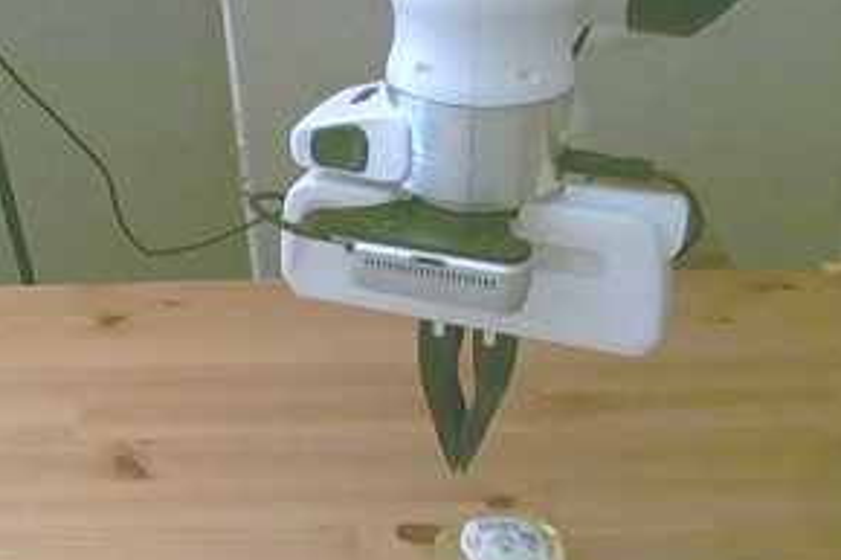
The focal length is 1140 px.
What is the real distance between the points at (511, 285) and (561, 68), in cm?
10.8
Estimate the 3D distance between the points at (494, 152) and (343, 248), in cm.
11.0
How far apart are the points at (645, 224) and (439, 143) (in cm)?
10.2
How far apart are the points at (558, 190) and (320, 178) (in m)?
0.116
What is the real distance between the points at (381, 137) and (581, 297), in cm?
12.3
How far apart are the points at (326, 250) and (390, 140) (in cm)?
8.6
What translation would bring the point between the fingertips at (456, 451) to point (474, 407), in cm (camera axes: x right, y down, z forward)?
0.7, -2.6, -3.2
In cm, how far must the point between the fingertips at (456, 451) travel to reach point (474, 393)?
5.0
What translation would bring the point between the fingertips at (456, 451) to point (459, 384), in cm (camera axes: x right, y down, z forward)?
-0.1, -3.8, -3.6
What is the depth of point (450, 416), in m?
0.622
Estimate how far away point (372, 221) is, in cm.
57.6
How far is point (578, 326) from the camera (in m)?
0.558
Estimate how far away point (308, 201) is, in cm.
57.8
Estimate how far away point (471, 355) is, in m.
0.598
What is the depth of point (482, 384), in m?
0.604
